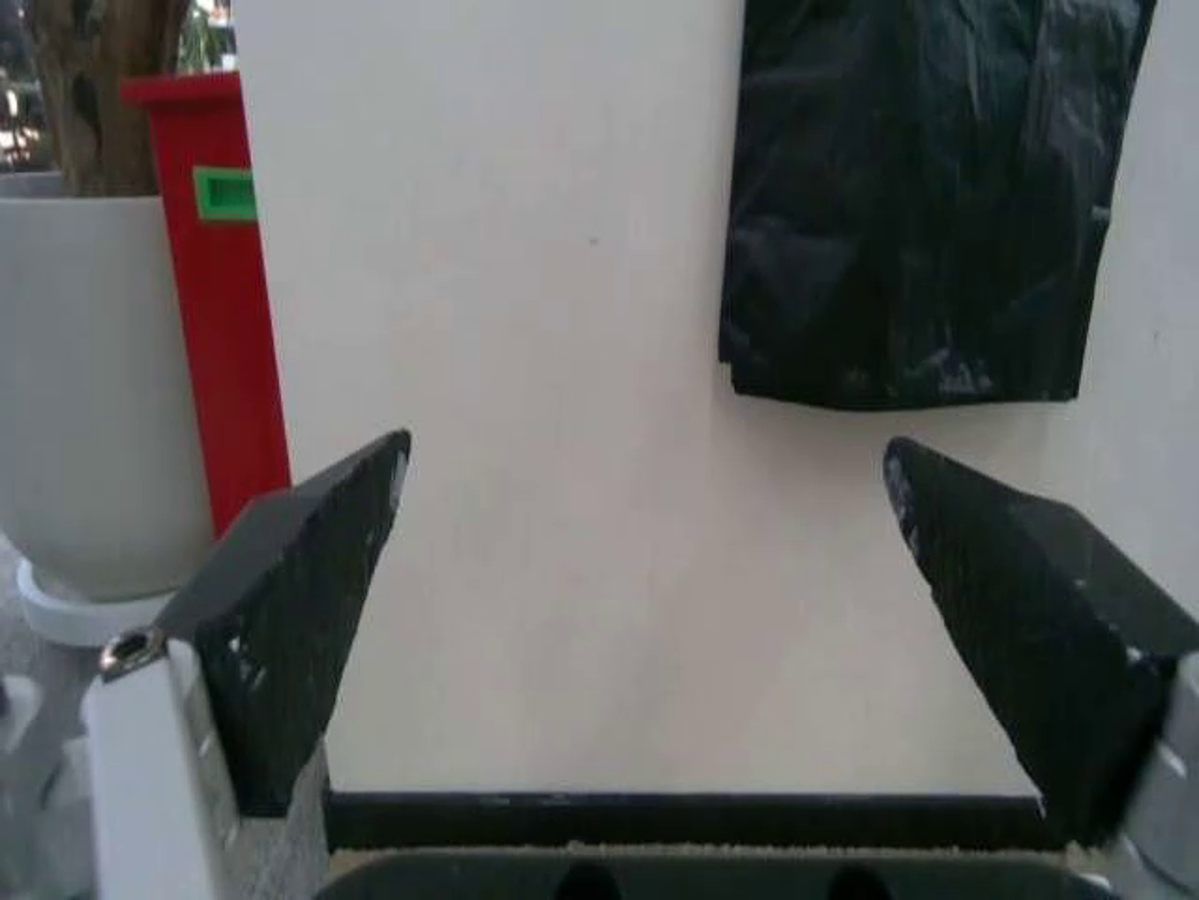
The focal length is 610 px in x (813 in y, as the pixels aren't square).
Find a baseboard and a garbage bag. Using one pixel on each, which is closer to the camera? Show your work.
Baseboard: pixel (360, 820), depth: about 64.4 cm
Garbage bag: pixel (926, 160), depth: about 42.2 cm
Compare the depths: 42.2 < 64.4
Closer to the camera: garbage bag
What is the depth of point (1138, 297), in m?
0.503
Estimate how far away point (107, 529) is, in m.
0.759
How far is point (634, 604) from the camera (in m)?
0.587
